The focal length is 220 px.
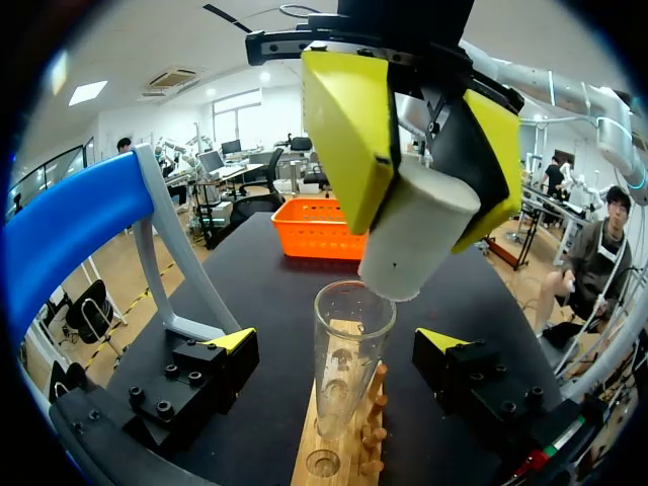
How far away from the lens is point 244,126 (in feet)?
14.834

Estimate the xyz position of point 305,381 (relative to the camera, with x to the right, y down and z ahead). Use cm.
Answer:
(-3.4, 15.2, 22.2)

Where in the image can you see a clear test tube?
[349, 355]

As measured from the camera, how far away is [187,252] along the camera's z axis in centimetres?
18.3

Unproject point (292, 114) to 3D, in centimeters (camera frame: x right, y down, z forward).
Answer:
(-102.1, -334.9, 435.8)

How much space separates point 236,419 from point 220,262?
346 mm

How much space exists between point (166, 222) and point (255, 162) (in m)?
5.270

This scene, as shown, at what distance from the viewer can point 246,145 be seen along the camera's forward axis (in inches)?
188.77

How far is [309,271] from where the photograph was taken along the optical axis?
16.30 inches

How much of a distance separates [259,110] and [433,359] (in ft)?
19.310

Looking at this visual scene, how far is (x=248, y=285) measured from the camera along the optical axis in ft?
1.226

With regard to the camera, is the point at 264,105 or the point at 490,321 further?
the point at 264,105

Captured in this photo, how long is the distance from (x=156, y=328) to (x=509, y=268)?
2.602 m

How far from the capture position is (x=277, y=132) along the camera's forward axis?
15.059 feet

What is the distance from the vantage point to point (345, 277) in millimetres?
398

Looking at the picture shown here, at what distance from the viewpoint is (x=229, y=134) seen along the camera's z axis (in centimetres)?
463.1

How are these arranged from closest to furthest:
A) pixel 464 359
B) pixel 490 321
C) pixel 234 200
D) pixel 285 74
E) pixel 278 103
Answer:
1. pixel 464 359
2. pixel 490 321
3. pixel 234 200
4. pixel 285 74
5. pixel 278 103

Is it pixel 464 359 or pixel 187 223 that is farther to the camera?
pixel 187 223
